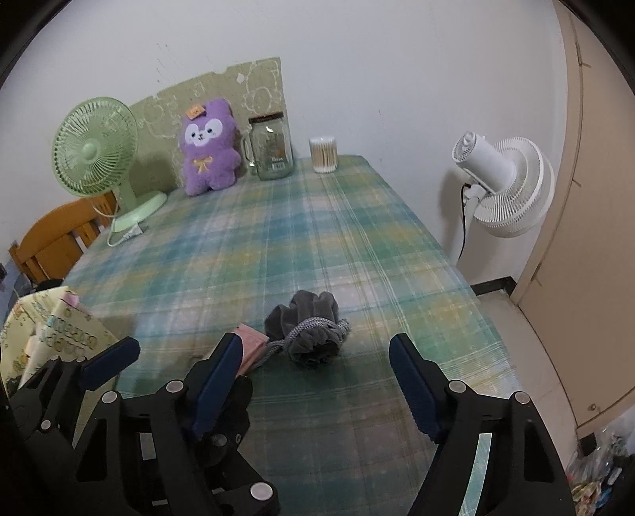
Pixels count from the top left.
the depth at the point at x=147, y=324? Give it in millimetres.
Approximately 219 millimetres.

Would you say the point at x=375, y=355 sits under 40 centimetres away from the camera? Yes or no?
Yes

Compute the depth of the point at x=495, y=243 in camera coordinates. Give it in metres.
0.818 metres, roughly.

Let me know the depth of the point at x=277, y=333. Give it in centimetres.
Estimated at 17.6 centimetres.

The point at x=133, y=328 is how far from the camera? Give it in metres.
About 0.216 metres from the camera.

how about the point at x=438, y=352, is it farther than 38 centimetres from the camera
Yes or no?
No

